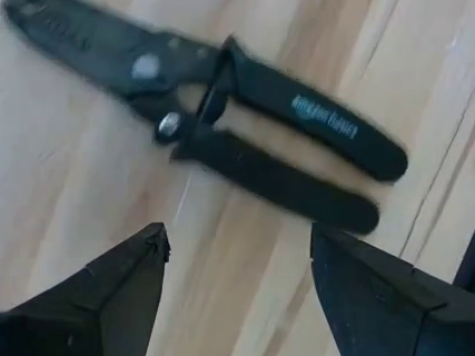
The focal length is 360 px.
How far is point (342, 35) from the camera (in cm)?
15.0
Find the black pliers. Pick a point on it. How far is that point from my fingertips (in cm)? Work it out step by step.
Where the fingertips would meet: pixel (242, 239), depth ≈ 11.0 cm
Black pliers: pixel (136, 60), depth ≈ 12.6 cm
Ahead = object depth - fingertip depth = 12.6 - 11.0 = 1.6 cm
Right of the fingertips ≈ -3.6 cm
Down from the fingertips ≈ -6.0 cm
Distance = √(ahead² + right² + down²) = √(1.6² + (-3.6)² + (-6.0)²) = 7.2 cm
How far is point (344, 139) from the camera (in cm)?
14.4
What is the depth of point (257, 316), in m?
0.159
